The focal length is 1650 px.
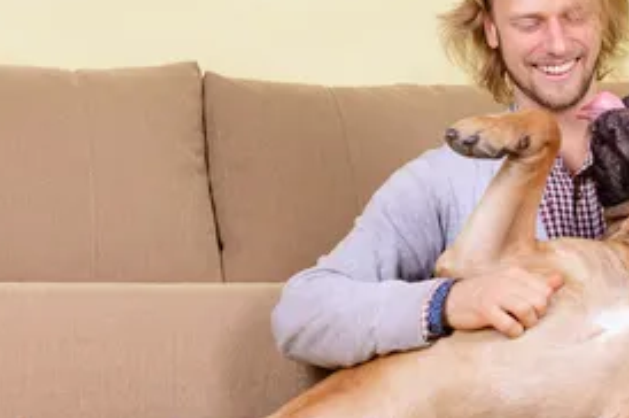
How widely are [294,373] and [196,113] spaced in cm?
92

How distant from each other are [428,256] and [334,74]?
154 centimetres

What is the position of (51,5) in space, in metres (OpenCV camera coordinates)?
(-0.59, -0.46, 3.80)

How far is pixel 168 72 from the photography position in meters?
3.46

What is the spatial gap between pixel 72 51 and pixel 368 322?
5.84 ft

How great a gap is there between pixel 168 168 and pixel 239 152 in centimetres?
15

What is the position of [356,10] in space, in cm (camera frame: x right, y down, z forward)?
(10, -47, 397)

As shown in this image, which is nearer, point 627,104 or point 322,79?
point 627,104

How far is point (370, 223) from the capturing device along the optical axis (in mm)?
2436

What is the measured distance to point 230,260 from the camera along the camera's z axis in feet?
10.7

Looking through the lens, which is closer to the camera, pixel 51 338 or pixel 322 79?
pixel 51 338

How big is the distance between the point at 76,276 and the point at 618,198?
1.24 meters

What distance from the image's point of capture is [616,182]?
2214 millimetres

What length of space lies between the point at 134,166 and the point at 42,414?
816 mm

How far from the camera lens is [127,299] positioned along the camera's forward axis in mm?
2643

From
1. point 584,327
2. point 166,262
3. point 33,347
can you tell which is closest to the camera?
point 584,327

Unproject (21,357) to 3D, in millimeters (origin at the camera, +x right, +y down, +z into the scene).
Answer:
(-448, 227, 2556)

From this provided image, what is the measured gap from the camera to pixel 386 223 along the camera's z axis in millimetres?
2428

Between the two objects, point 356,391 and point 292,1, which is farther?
point 292,1

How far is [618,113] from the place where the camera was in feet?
7.15

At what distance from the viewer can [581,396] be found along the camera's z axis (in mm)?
2057

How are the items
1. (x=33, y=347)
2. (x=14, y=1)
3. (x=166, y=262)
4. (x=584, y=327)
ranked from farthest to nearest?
1. (x=14, y=1)
2. (x=166, y=262)
3. (x=33, y=347)
4. (x=584, y=327)

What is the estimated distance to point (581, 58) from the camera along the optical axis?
243cm
